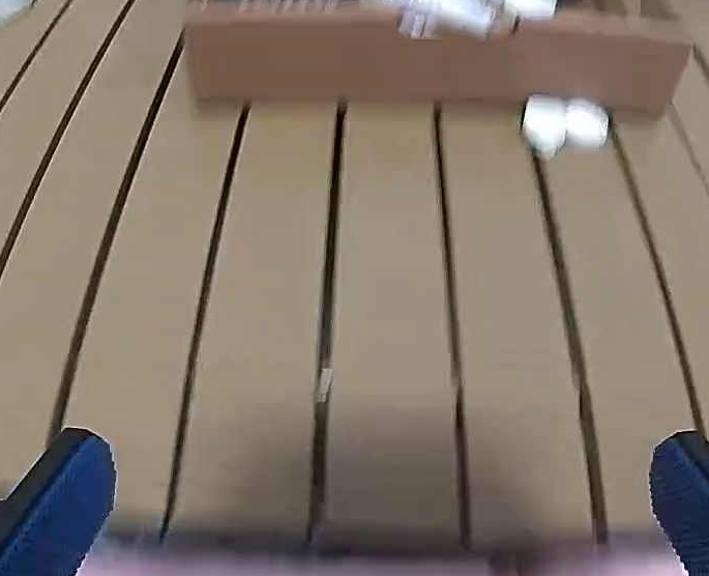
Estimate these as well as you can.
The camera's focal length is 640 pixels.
1. Locate a shallow cardboard box with one point.
(436, 60)
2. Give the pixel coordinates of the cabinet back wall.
I can't find the cabinet back wall in this picture.
3. Let me know the depth of point (371, 34). Report lengths in cm. Roughly is fine. Tell me briefly.
33 cm, roughly.
4. Find the slatted wooden table. Give the pixel, then the depth in cm.
(282, 264), 31 cm
